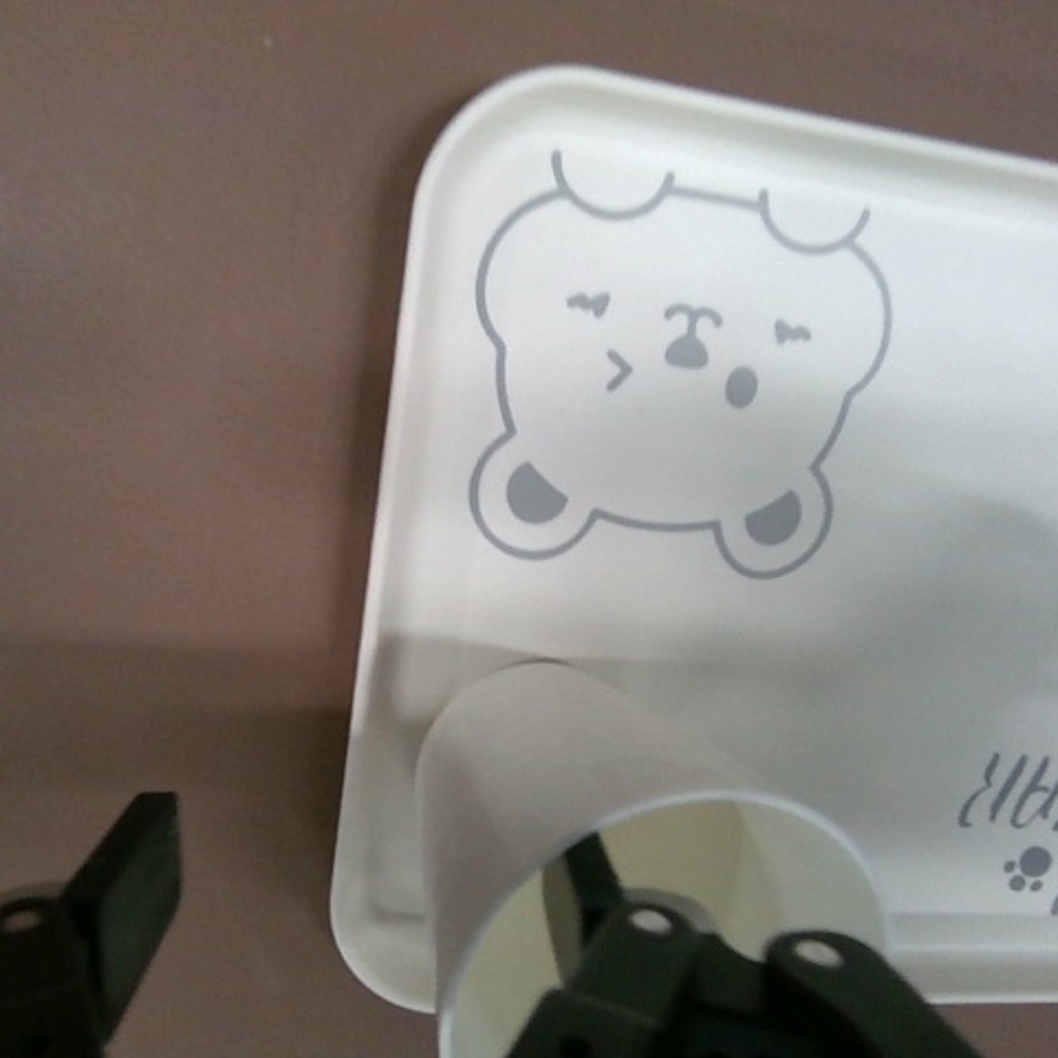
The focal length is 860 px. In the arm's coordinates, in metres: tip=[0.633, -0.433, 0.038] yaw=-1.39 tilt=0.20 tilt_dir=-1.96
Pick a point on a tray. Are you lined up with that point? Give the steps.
Tray: at (750, 428)
Spot straight below the gripper: (341, 774)
Offset right in the picture ≈ 0.102 m
Offset up in the picture ≈ 0.077 m
Picture right, in the arm's axes = (cos(yaw), sin(yaw)) = (cos(-1.39), sin(-1.39)) = (0.180, -0.984)
Picture up, in the arm's axes = (-sin(yaw), cos(yaw)) = (0.984, 0.180)
Move = offset right × picture right + offset up × picture up = 0.102 × (0.180, -0.984) + 0.077 × (0.984, 0.180) = (0.094, -0.087) m
Target = tip + move = (0.633, -0.433) + (0.094, -0.087) = (0.727, -0.520) m
Distance to move = √(0.094² + (-0.087)²) = 0.128 m
Lined up (within 0.02 m)? 0.128 ≥ 0.02, so no
